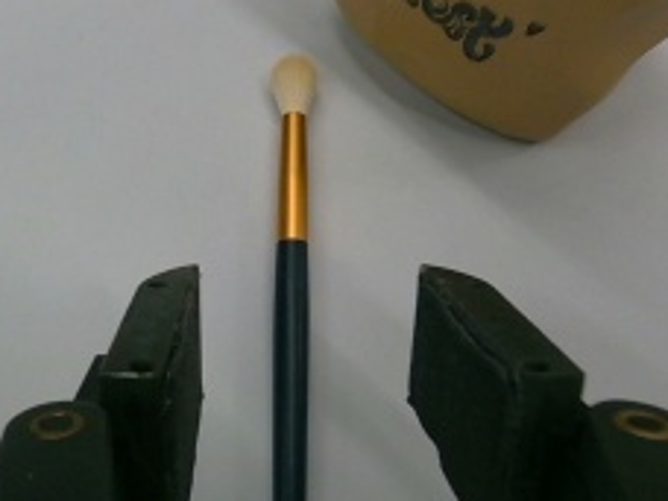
### Which one is more distant from the lens: the thin brush at 288,353 or the surface at 171,326?
the thin brush at 288,353

### What's the depth to the tan pot at 528,16?
~13.6 cm

### What is the Euclidean distance between the surface at 271,364 and the tan pot at 528,16?
~8.9 cm

### Kindly provide the distance between the thin brush at 288,353 and the surface at 33,142.
~8.5 cm

### How far is the surface at 33,142 from where the picture was taken?
~15.5 cm

### Give the 3D distance separating the surface at 543,449 and the surface at 121,162.
~12.0 cm

### Checking: how far is the surface at 188,288 from my camera right now?
~9.2 cm

### Can you see whether the surface at 543,449 or the surface at 121,162 is farther from the camera?
the surface at 121,162

